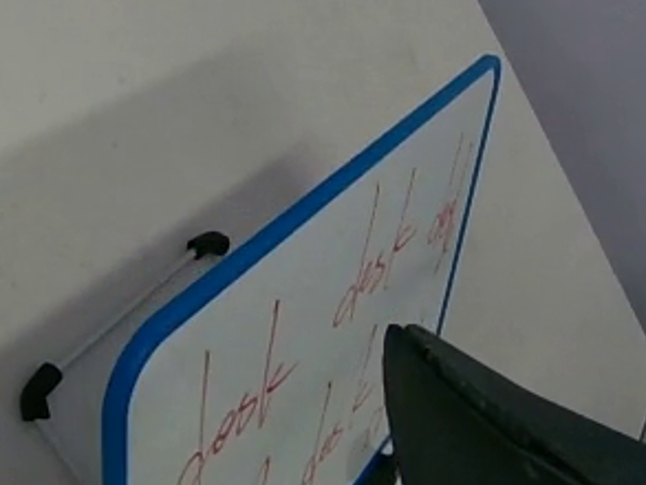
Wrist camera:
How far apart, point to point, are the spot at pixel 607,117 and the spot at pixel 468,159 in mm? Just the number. 495
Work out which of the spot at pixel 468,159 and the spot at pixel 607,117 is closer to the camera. spot at pixel 468,159
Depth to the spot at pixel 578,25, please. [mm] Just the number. 863
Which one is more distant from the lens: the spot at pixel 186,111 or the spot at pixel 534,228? spot at pixel 534,228
